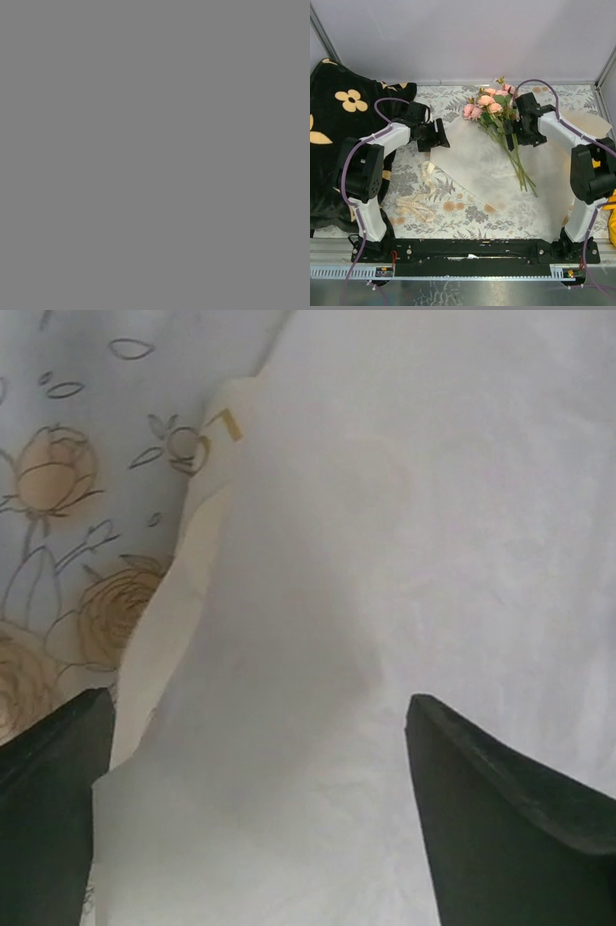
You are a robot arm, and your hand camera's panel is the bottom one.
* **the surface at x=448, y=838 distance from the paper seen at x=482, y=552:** 0.110 m
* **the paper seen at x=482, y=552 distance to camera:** 0.210 m
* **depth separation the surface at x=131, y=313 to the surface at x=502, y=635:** 0.095 m
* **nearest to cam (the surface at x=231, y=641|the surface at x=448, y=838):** The surface at x=448, y=838
